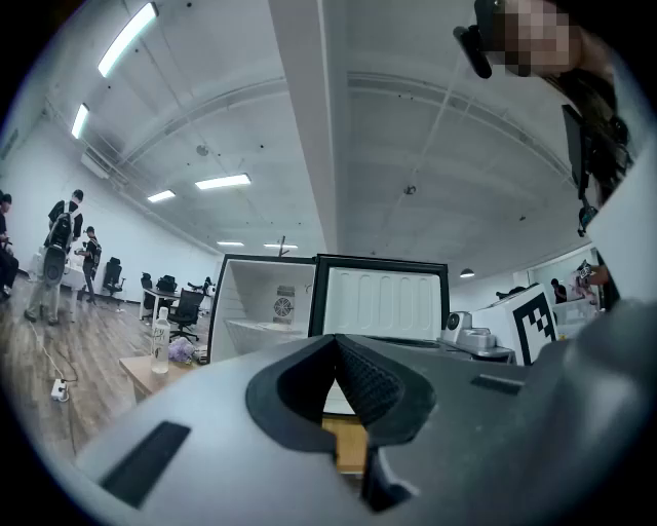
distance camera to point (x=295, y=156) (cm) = 244.3
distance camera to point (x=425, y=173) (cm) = 218.4
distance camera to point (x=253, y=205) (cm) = 370.9
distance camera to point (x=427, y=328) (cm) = 36.8
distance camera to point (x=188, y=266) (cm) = 409.1
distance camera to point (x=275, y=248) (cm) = 545.3
